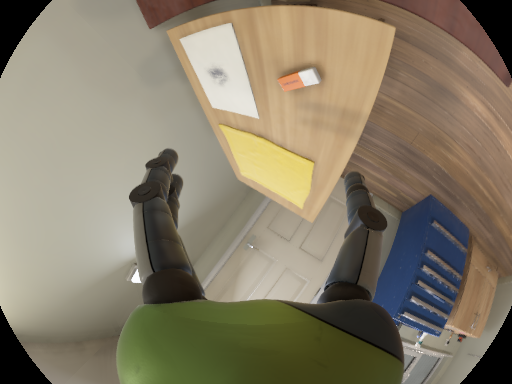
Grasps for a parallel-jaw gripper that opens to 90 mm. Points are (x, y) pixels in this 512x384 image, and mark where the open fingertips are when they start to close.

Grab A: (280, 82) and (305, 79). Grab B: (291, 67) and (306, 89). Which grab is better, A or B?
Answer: B

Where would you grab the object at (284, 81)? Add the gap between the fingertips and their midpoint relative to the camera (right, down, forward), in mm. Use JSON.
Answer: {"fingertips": [[291, 64], [306, 91]], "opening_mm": 45, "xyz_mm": [60, -156, 189]}

